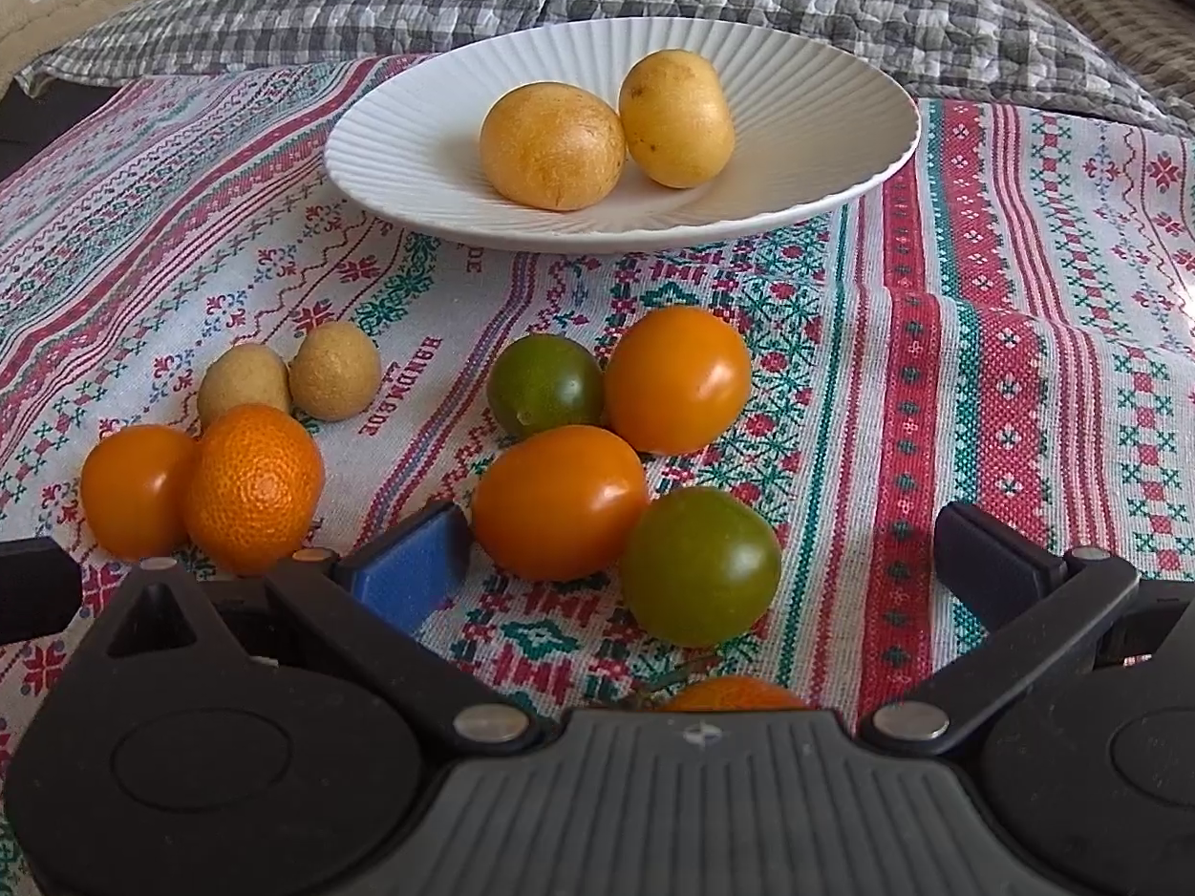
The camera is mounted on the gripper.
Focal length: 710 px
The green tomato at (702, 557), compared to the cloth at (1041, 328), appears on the left side in the image.
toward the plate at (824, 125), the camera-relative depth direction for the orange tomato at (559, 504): farther
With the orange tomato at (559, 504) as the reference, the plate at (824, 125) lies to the right in the picture.
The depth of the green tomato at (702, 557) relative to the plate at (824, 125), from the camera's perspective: closer.
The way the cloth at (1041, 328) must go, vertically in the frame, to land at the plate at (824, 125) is up.
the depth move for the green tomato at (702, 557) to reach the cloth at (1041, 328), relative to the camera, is farther
